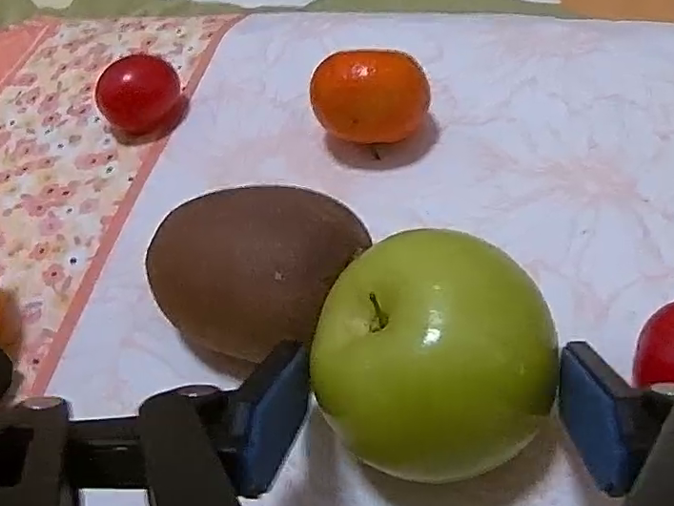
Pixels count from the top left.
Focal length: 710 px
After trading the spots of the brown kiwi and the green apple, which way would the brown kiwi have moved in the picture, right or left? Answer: Right
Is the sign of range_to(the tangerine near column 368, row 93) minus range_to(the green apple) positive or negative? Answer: Positive
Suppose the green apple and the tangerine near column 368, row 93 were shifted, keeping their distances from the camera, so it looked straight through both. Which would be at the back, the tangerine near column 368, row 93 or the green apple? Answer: The tangerine
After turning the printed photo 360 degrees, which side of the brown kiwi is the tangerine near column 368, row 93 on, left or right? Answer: Right
